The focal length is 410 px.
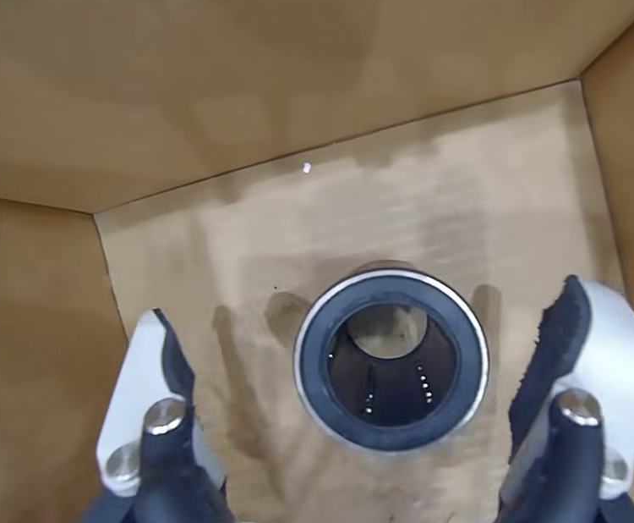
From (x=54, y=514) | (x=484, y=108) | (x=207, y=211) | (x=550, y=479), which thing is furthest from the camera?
(x=207, y=211)

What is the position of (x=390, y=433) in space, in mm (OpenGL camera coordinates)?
(18, -45, -101)

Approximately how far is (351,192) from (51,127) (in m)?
0.10

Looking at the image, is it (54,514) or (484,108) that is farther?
(484,108)

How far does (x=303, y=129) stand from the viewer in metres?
0.15

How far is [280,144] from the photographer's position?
6.22 inches

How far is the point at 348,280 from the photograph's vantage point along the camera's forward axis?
3.99 inches

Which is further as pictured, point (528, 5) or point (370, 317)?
point (370, 317)

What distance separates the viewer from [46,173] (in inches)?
5.27

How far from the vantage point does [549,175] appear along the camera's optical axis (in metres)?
0.15

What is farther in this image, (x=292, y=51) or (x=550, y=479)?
(x=292, y=51)

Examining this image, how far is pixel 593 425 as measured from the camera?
0.06 m

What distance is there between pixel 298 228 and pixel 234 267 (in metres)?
0.03

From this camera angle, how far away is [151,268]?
0.18 m

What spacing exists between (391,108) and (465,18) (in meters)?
0.05

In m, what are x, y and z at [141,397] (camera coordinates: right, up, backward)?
(-0.039, -0.030, -0.092)

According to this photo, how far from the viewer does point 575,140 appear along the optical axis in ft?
0.50

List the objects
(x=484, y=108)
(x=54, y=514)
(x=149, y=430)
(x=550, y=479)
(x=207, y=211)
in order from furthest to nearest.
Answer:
1. (x=207, y=211)
2. (x=484, y=108)
3. (x=54, y=514)
4. (x=149, y=430)
5. (x=550, y=479)

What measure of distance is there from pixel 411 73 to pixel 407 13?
1.24 inches

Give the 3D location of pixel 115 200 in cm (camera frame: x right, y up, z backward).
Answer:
(-8.3, 2.5, -17.9)

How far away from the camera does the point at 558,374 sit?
7.8 centimetres

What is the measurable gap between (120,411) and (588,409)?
0.10m
